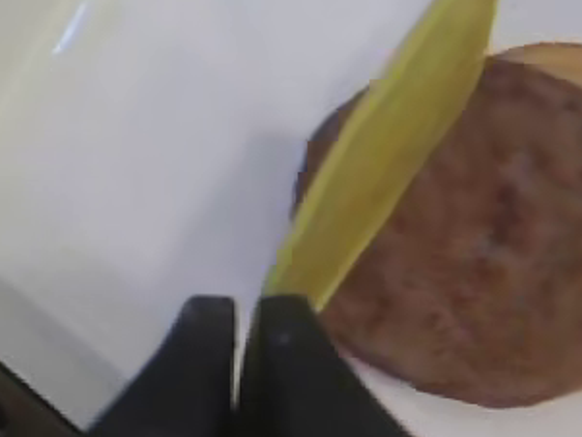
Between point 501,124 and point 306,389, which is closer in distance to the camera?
point 306,389

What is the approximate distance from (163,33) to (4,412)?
0.902 m

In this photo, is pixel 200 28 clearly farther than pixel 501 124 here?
Yes

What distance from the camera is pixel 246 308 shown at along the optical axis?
0.292 metres

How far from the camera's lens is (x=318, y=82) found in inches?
11.59

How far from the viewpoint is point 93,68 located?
31.9cm

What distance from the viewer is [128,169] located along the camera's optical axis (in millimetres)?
310

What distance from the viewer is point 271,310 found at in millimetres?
113

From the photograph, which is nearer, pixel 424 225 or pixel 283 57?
pixel 424 225

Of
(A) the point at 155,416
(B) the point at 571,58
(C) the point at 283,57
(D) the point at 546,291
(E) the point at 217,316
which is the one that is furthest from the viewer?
(C) the point at 283,57

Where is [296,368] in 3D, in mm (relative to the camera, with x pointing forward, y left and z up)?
(97, -1, -15)

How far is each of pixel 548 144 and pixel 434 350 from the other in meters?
0.058

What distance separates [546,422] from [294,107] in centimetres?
11.7

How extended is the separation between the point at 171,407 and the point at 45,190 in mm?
243

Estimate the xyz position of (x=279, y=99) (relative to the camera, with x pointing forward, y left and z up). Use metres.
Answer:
(0.297, 0.004, 0.038)

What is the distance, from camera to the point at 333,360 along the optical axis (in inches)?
3.91

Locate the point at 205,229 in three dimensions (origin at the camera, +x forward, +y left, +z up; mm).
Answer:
(299, 27, -3)

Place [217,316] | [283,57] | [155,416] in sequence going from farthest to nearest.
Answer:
[283,57] > [217,316] > [155,416]

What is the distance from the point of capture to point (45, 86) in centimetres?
32.4

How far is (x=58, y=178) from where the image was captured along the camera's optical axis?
0.317 meters

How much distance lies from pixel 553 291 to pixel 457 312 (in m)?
0.023

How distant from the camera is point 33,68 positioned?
1.070 feet

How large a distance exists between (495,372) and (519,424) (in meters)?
0.042
